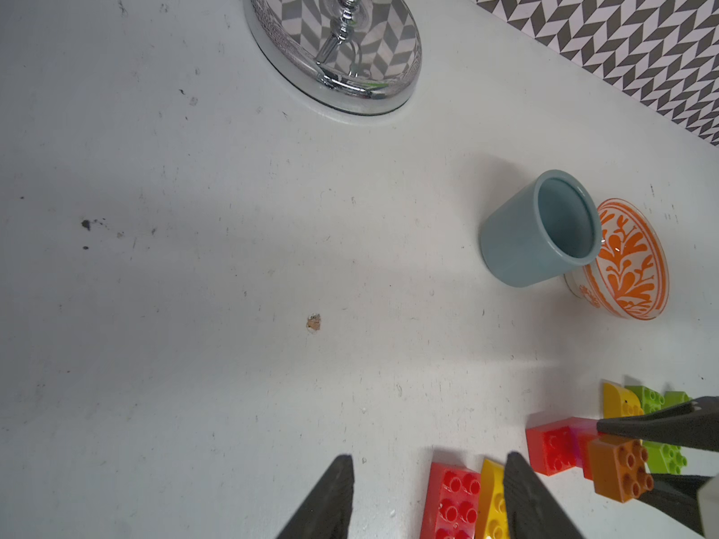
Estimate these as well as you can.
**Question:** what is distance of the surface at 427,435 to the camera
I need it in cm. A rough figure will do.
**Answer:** 21 cm

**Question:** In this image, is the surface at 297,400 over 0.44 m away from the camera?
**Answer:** no

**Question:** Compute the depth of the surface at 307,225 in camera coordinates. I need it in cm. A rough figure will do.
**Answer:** 24 cm

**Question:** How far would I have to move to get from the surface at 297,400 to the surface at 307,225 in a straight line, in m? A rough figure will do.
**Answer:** 0.12 m

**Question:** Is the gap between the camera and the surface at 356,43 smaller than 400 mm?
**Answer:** yes

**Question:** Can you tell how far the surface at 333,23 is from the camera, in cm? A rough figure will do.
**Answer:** 27 cm

